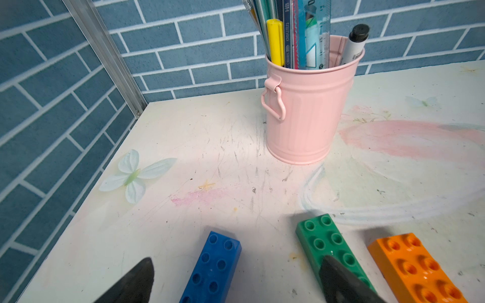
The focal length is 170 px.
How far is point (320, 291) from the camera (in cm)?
14.6
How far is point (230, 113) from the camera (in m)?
0.344
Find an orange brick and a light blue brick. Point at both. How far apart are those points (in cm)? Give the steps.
Orange brick: pixel (415, 276), depth ≈ 12.8 cm
Light blue brick: pixel (209, 74), depth ≈ 41.3 cm
Difference in the image plane ≈ 34.5 cm
Depth difference = 41.3 - 12.8 = 28.5 cm
Total distance = sqrt(difference in the image plane^2 + depth difference^2) = sqrt(34.5^2 + 28.5^2) = 44.7 cm
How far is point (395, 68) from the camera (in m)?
0.377
